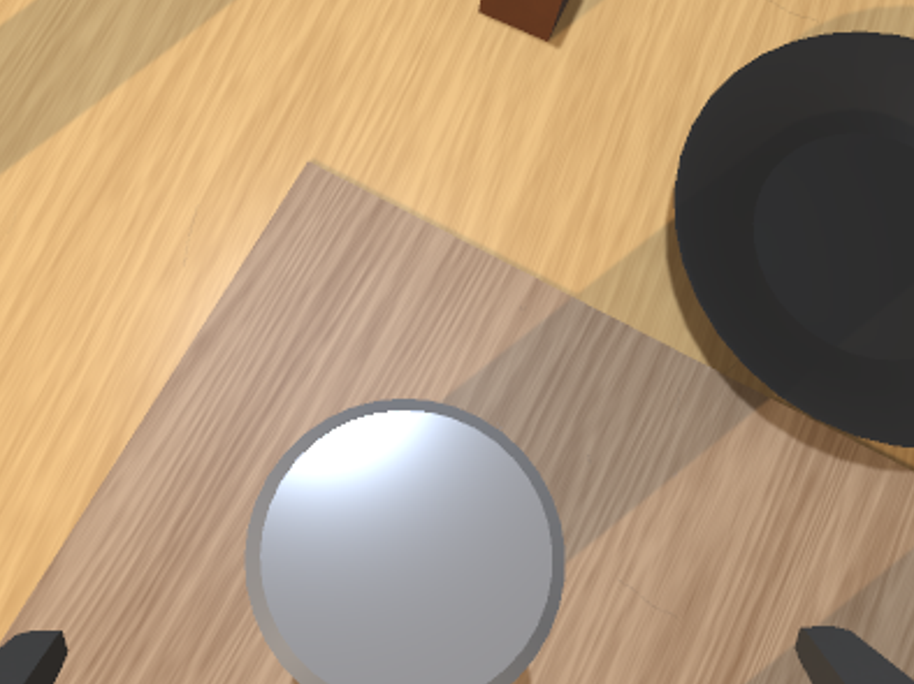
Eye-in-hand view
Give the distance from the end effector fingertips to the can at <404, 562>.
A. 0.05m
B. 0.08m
B
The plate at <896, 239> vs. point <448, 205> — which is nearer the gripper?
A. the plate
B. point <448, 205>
B
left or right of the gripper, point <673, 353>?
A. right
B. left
A
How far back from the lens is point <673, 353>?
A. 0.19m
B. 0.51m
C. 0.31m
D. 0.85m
C
